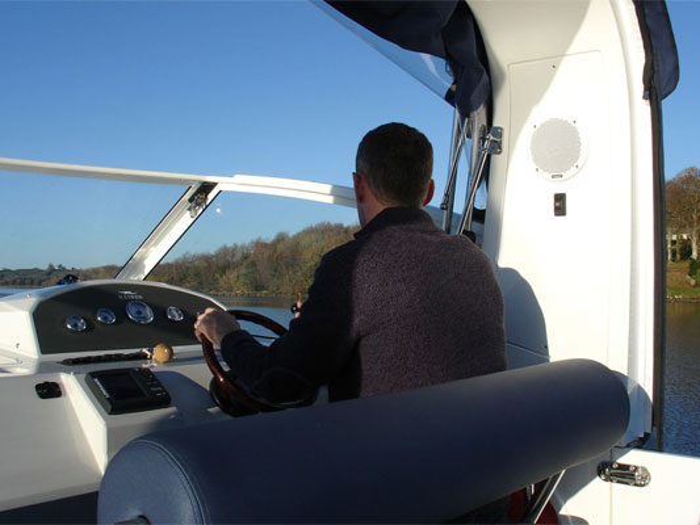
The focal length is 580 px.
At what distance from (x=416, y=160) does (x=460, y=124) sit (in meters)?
1.22

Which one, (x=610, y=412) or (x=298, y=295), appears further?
(x=298, y=295)

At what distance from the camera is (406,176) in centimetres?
142

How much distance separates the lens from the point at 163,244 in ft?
10.5

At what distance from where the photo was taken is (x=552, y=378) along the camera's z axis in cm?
126

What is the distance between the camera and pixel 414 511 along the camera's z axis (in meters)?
0.79

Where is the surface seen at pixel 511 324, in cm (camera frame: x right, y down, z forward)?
(63, 24, 228)

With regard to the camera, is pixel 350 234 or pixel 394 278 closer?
pixel 394 278

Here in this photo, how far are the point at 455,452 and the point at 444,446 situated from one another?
21 millimetres

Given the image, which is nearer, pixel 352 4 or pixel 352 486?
pixel 352 486

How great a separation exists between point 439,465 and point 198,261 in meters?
2.43

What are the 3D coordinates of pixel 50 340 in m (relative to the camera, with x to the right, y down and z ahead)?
(-1.11, 0.29, 2.17)

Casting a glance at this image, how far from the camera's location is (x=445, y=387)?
1024 mm

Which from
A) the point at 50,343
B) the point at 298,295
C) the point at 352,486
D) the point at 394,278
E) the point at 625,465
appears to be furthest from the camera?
the point at 298,295

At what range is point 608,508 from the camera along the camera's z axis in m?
1.78

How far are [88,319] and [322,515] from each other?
6.32 feet

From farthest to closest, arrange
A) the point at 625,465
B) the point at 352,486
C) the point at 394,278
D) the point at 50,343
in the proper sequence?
the point at 50,343, the point at 625,465, the point at 394,278, the point at 352,486

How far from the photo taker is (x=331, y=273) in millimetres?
1241

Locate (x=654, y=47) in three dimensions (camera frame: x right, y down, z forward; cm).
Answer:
(94, -66, 179)

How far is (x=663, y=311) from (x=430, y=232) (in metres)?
1.00

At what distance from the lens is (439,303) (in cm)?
125

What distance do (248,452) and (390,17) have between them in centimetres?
151

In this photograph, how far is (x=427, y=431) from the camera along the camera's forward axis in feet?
2.82
